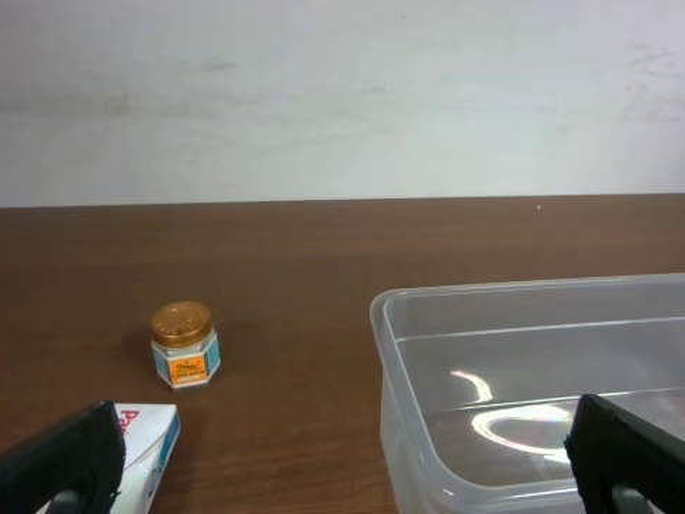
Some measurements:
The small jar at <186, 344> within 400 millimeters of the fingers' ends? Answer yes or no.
yes
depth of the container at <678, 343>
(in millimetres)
330 millimeters
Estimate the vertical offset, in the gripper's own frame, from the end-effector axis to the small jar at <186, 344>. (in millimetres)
down: 113 millimeters
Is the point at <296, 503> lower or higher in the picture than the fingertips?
lower
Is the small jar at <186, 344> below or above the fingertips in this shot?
above
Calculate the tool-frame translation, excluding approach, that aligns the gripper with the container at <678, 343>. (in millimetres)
right: 235 millimeters, down: 128 millimeters
